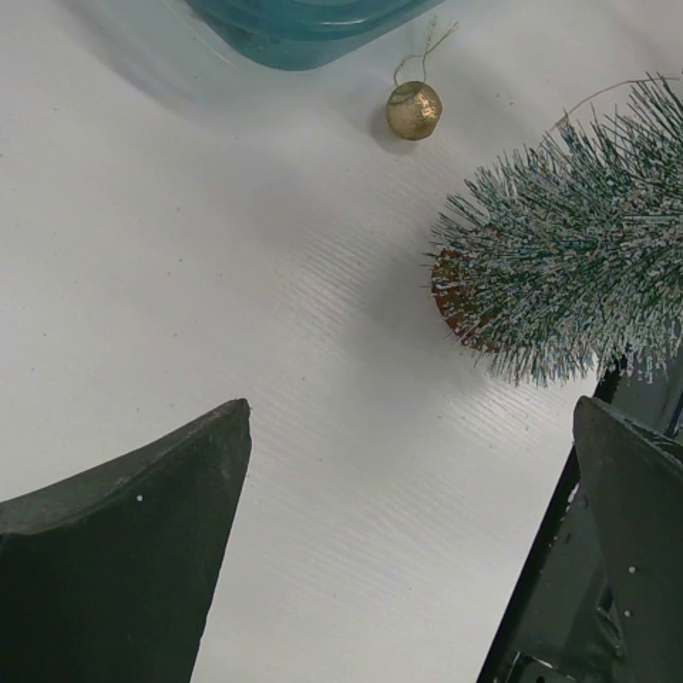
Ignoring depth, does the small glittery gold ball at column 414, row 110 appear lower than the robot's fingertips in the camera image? No
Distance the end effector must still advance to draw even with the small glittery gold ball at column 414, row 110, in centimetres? 26.7 centimetres
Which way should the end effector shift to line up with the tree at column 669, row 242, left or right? Right
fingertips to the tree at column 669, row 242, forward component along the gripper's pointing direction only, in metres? 0.079 metres
